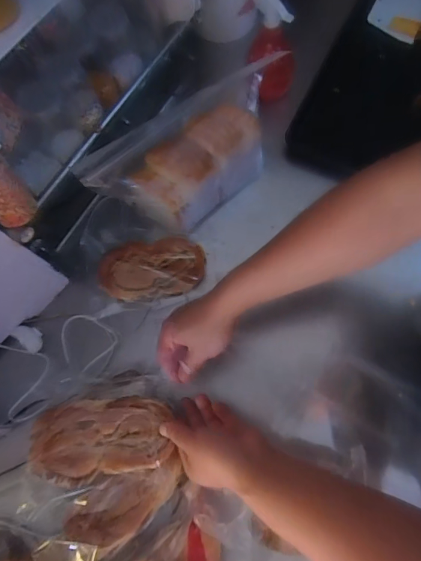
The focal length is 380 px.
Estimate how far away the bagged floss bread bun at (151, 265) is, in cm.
60.8
